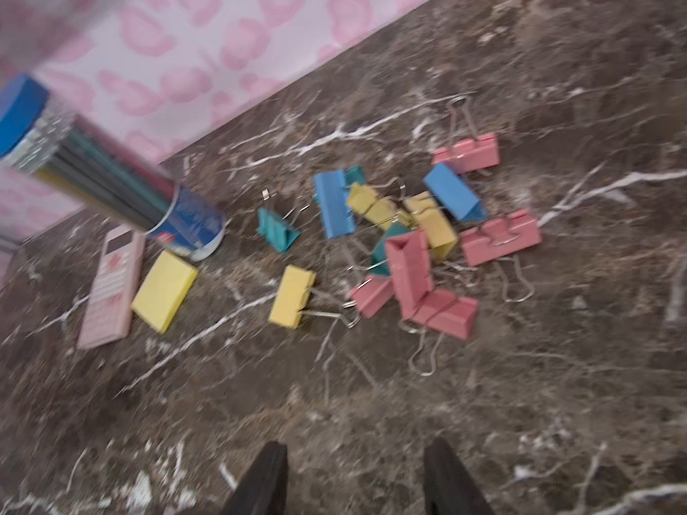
Operator: Trimming the picture strip by strip from its bottom, does the pink calculator survive longer than the blue clip at (443, 183)? Return JSON.
Robot: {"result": "no"}
Operator: Wedging a spacer between the blue clip at (443, 183) and the pink calculator, should it be placed just left or right of the blue clip at (443, 183) in the image? Return JSON.
Robot: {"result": "left"}
Operator: An arrow in the image starts at the pink clip at (508, 234) and ends at the blue lid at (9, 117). Ignoring vertical movement, which way does it point, left or right? Return JSON.
Robot: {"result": "left"}
Operator: Suppose someone insists the pink calculator is not closer to the camera than the pink clip at (508, 234). Are they right or wrong? Return JSON.
Robot: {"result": "right"}
Operator: Would a sideways shift to the camera's left take the gripper toward or away from the pink clip at (508, 234)? Return JSON.
Robot: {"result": "away from"}
Operator: Starting above the pink calculator, does the gripper need to move right in the image to reach the blue clip at (443, 183)? Return JSON.
Robot: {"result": "yes"}
